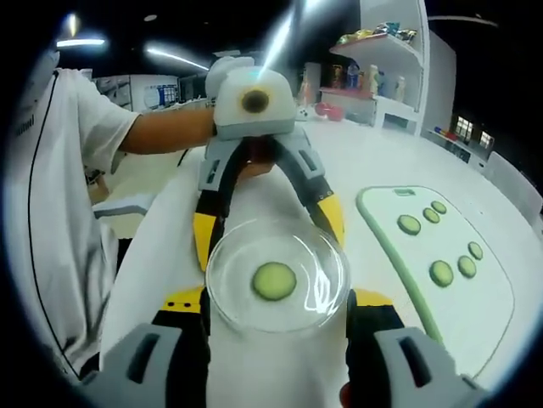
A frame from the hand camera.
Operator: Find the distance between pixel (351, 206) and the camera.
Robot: About 0.209 m from the camera.
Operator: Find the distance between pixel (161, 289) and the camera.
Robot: About 0.113 m from the camera.
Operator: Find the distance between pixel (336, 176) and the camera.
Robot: About 0.274 m from the camera.
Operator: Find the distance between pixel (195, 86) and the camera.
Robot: About 5.088 m from the camera.
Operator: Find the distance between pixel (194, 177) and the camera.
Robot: About 0.266 m from the camera.
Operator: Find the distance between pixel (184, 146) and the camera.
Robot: About 0.251 m from the camera.
